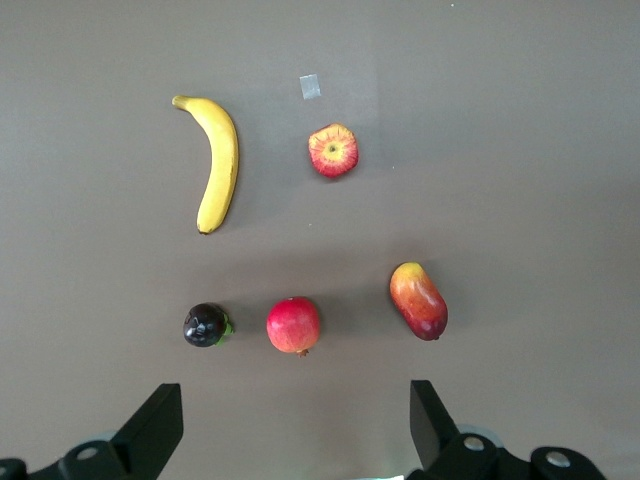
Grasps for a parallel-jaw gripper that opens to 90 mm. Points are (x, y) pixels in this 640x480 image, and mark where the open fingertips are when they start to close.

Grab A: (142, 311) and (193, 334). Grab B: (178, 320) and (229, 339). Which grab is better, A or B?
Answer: B

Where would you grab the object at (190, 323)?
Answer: [[182, 309], [229, 338]]

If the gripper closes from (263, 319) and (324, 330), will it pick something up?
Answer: Yes

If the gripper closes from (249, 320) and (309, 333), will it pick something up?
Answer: No

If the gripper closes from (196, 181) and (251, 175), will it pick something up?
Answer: Yes

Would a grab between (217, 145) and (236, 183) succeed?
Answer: No

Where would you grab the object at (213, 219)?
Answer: [[206, 166], [247, 162]]

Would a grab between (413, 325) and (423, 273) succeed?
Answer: No

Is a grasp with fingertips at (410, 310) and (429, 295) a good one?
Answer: No

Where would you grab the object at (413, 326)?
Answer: [[394, 314], [442, 285]]

